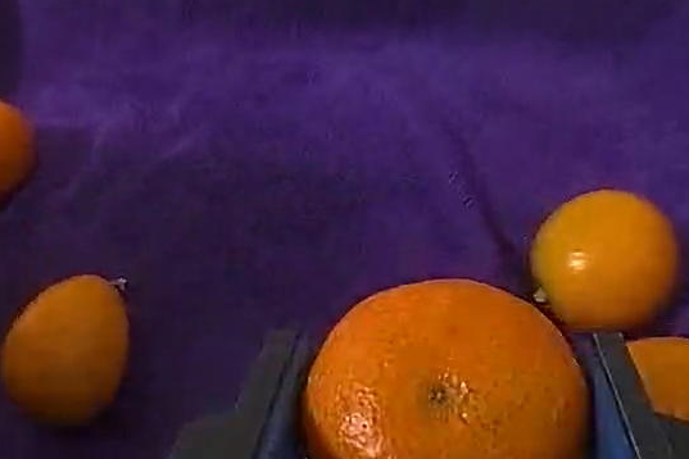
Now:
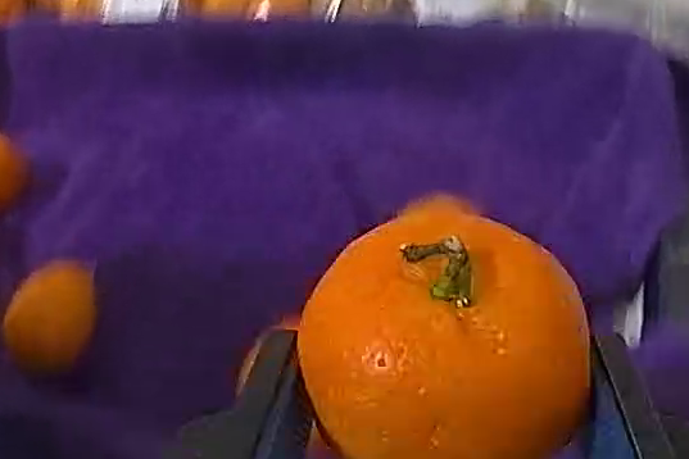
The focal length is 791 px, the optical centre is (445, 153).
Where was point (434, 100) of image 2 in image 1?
[564, 52]
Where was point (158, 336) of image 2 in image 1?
[211, 374]
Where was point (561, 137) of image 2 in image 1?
out of view
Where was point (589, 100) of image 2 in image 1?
out of view
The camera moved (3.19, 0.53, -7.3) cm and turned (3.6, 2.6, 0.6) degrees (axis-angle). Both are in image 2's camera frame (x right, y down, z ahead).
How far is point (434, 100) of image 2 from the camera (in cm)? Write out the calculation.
Same point in image 1: (564, 52)
Lens distortion: small
With the camera's turn undone = (564, 52) rotated by (-3.6, -2.6, -0.6) degrees = (526, 102)
Parallax in x = 526 - 434 = 92 px
Pixels from centre = 526 - 445 = 81 px
Depth = (focal length * move right - pixels from centre * move ahead) / parallax = (791 * 3.19 - 81 * (-7.3)) / 92 = (2523.29 - (-591.3)) / 92 = 3114.59 / 92 = 33.9 cm
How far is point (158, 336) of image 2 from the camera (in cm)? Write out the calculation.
Same point in image 1: (211, 374)
Lens distortion: too large to triangulate
Depth ≈ 25.4 cm
